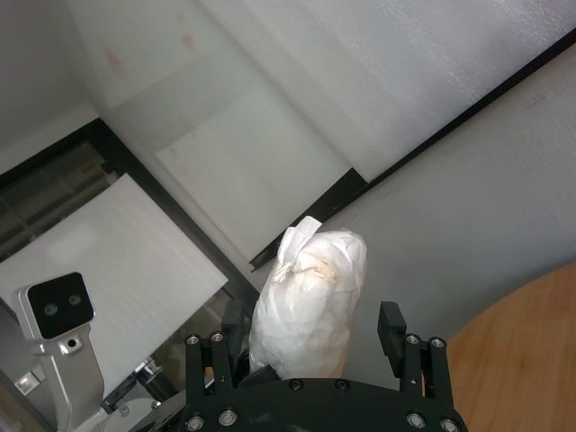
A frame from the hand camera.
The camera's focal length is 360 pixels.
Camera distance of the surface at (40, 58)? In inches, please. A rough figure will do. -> Approximately 77 inches
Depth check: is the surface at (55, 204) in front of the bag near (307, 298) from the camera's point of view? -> No
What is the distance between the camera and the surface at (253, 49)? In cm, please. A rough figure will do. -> Approximately 68 centimetres
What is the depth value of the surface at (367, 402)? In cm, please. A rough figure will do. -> Approximately 10 centimetres
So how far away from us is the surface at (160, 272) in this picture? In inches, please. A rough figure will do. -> Approximately 95 inches
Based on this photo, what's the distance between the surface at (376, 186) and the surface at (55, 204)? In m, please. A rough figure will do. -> Approximately 2.55 metres
